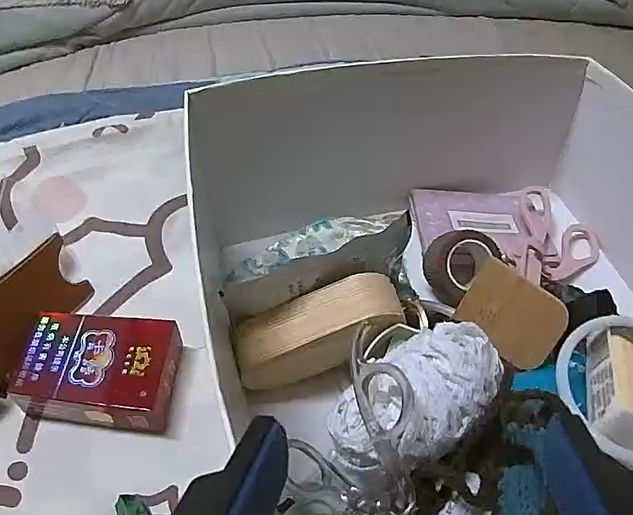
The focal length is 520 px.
Please give distance of the spot at pixel (361,72) from the spot at pixel (251,324). (in mm) Roughly is fine. Answer in JSON.
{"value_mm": 147}

Report the depth value at the spot at pixel (278,24). (in mm) Roughly is fine. Answer in JSON.
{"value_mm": 640}

What depth does the camera see the spot at pixel (251,324) at in mm? Roughly is fine. Answer in JSON.
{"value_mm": 245}

When you look at this picture and think about how far things are from the camera, which would you say is nearer, the spot at pixel (350,343) or the spot at pixel (361,72)? Answer in JSON.
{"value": "spot at pixel (350,343)"}

ok so the spot at pixel (179,86) and the spot at pixel (620,338), which one is further away from the camera in this shot
Answer in JSON.
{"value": "spot at pixel (179,86)"}

